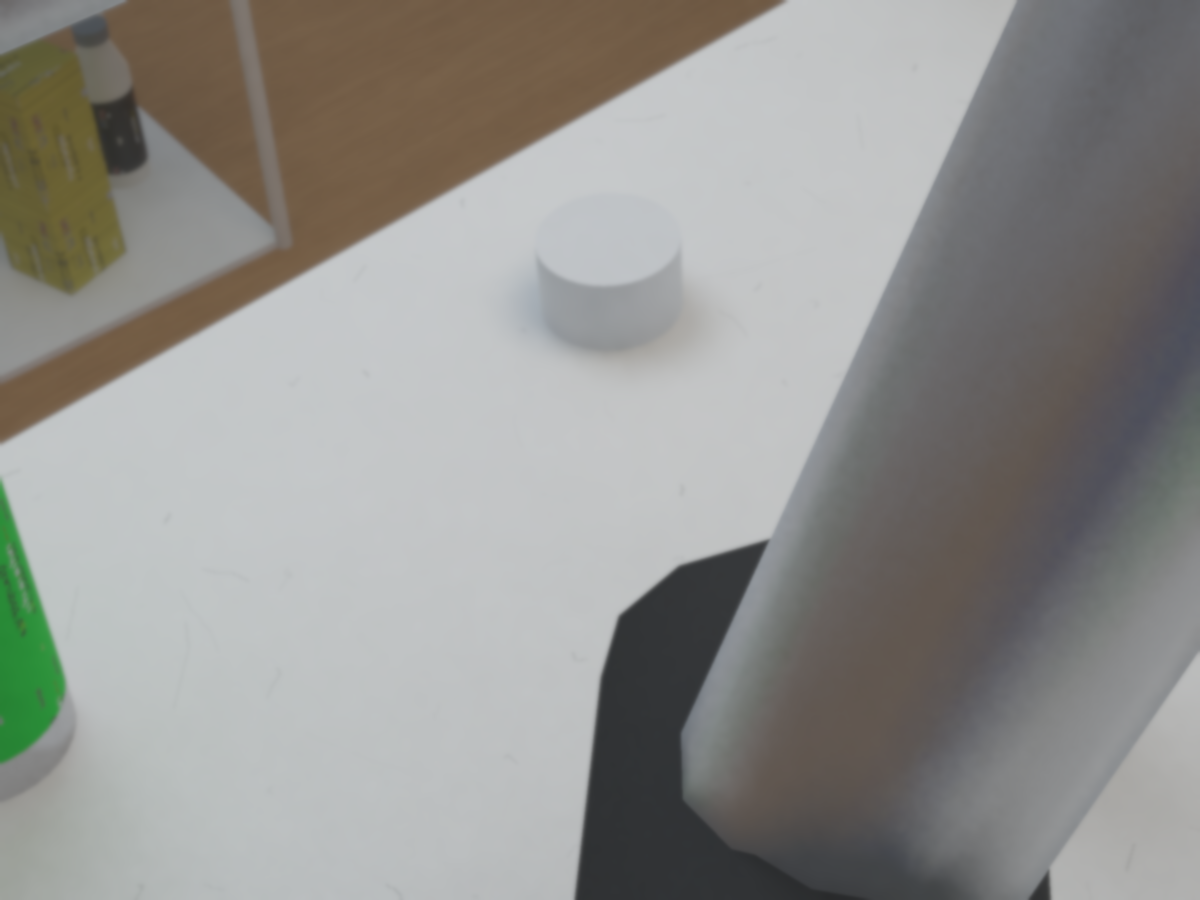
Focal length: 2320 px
**Give the depth of the point at (x=1053, y=746) relative to the camera. I need it in mm. Answer in a sentence.**
Its depth is about 386 mm.

**From this vantage point, how far off is the point at (x=209, y=547)? I need it in mm. Tell me briefly.**
Depth: 712 mm.

**which of the point at (x=1178, y=307) and the point at (x=608, y=330) does the camera see from farther away
Tell me briefly.**
Probably the point at (x=608, y=330).

**Need depth of the point at (x=621, y=344) from the camera. I need it in mm. Tell me briefly.**
Approximately 766 mm.

**Which is more close to camera, the point at (x=580, y=775) or the point at (x=559, y=270)? Tell me briefly.**
Should be the point at (x=580, y=775).

**How far is the point at (x=580, y=775) located from the point at (x=608, y=330)? I need it in mm. Tell me briefly.**
Best guess: 176 mm.

**Measure the straight-line distance from the point at (x=209, y=547) to the point at (x=559, y=270). I need it in mm. Answer in a sentence.**
It's about 145 mm.

